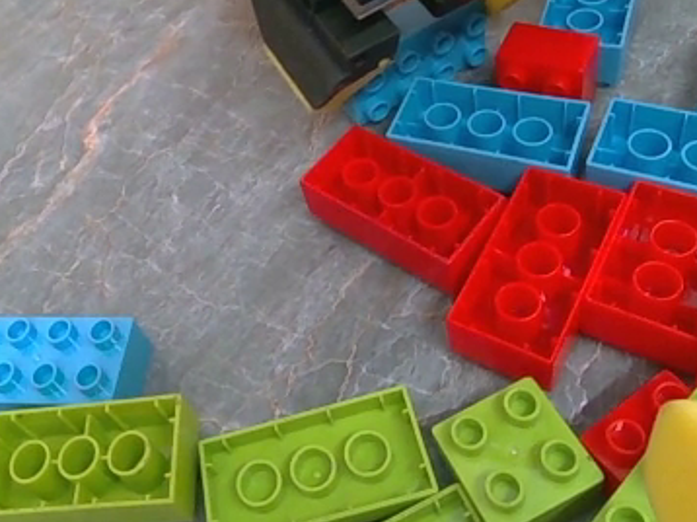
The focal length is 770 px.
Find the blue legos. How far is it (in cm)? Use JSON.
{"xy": [491, 127], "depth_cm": 27.4}
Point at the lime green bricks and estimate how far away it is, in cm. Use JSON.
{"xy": [316, 466], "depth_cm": 21.9}
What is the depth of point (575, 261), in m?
0.232
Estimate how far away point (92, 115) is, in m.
0.364
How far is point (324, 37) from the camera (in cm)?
24.6
